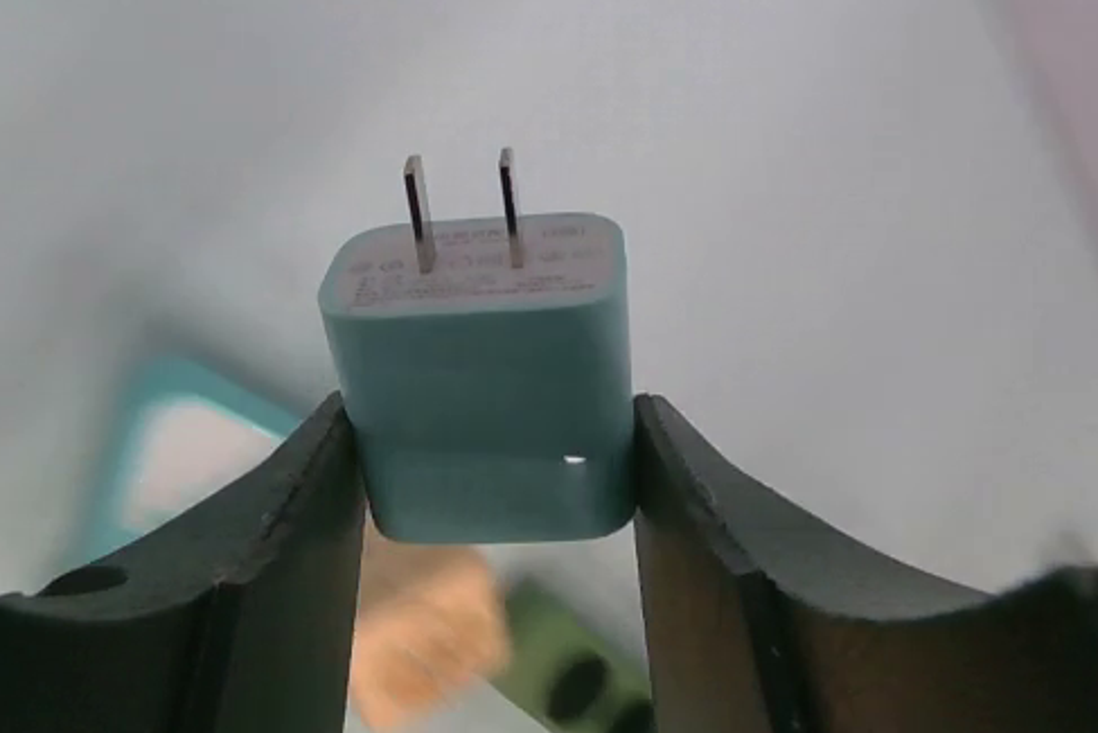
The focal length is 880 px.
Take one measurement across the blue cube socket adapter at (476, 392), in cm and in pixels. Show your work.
Actual size ≈ 4.8 cm
Edge pixels: (469, 219), (483, 541)
Size in the image = √((483 − 469)² + (541 − 219)²) = 322 px
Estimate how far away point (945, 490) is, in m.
0.63
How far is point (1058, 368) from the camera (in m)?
0.68
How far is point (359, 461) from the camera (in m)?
0.13
